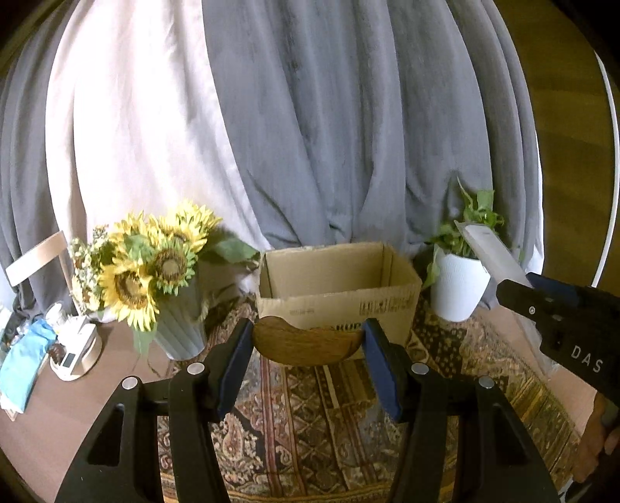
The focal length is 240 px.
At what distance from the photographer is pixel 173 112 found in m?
0.306

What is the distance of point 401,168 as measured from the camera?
0.381m

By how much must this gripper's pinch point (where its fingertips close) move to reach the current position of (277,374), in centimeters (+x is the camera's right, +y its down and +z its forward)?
(-4.7, 14.4, 21.9)

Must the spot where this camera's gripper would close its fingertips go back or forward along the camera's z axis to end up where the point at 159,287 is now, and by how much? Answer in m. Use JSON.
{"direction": "forward", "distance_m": 0.107}

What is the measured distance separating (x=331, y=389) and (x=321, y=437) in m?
0.083

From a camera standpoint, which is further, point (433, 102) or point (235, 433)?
point (433, 102)

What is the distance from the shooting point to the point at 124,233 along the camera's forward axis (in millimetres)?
255

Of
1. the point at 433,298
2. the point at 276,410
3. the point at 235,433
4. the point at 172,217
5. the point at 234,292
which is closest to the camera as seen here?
the point at 235,433

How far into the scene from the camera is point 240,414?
0.280 metres

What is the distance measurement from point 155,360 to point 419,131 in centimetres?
69.1

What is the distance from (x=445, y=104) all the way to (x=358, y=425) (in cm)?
55.3

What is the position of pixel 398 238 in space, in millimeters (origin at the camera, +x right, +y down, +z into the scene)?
(189, -49, 467)

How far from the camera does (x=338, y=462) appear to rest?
0.693 feet

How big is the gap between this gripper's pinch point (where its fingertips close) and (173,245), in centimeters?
22.4

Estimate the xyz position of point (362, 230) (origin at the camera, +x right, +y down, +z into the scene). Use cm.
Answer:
(11.0, -6.3, 46.6)

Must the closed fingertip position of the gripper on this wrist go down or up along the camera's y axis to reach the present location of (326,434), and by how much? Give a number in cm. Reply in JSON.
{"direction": "down", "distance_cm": 19.0}

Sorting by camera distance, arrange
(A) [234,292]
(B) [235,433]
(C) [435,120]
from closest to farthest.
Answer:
(B) [235,433] < (C) [435,120] < (A) [234,292]

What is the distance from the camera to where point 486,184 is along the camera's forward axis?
356 millimetres

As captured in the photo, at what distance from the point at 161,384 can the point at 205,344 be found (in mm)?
391

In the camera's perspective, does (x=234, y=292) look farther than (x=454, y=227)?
Yes

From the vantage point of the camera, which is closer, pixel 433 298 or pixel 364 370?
pixel 364 370

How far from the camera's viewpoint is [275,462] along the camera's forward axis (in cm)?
21.5

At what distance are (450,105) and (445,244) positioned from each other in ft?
0.880

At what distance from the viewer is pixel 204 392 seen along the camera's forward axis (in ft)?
0.203

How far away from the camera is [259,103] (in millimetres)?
323

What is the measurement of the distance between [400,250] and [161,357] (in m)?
0.570

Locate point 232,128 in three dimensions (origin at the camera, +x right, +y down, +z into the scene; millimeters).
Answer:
(-142, -256, 389)
